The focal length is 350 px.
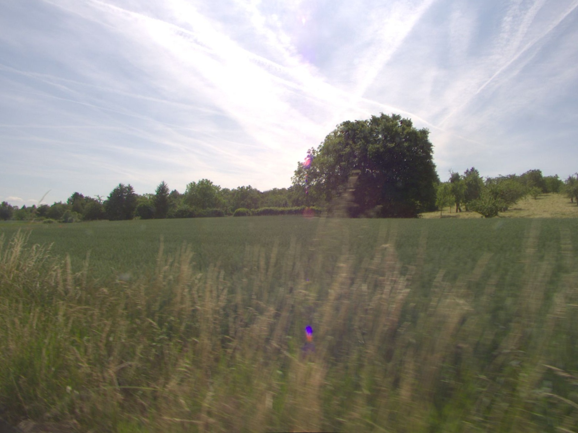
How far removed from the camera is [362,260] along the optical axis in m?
5.45

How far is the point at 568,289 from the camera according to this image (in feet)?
9.81

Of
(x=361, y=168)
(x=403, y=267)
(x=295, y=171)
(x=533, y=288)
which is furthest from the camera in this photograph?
(x=295, y=171)

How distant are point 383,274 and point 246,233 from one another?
8937 mm

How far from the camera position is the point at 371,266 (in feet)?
16.2

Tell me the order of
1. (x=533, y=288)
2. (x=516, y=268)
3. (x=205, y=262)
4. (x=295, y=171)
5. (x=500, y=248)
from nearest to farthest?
(x=533, y=288) < (x=516, y=268) < (x=205, y=262) < (x=500, y=248) < (x=295, y=171)

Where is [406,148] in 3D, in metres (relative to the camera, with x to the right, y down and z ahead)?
(13.68, -7.57, 40.64)

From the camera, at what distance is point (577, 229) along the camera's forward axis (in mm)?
8853

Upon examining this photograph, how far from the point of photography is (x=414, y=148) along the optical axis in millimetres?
40245

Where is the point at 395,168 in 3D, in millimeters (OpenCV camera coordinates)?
(11817, -5113, 39023)

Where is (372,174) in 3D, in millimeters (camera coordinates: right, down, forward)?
(9430, -4608, 39798)

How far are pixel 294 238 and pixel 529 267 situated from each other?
21.6 feet

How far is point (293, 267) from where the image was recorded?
531 cm

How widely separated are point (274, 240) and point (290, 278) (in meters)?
5.28

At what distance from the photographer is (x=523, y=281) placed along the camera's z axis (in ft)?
11.4

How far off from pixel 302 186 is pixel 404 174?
17292mm

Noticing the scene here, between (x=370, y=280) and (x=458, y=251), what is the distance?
285 cm

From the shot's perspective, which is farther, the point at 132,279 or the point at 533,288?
the point at 132,279

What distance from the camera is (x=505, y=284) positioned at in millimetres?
3330

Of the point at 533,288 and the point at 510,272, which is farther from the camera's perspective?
the point at 510,272

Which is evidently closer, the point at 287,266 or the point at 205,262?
the point at 287,266

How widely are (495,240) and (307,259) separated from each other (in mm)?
5136

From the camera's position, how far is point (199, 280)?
424cm
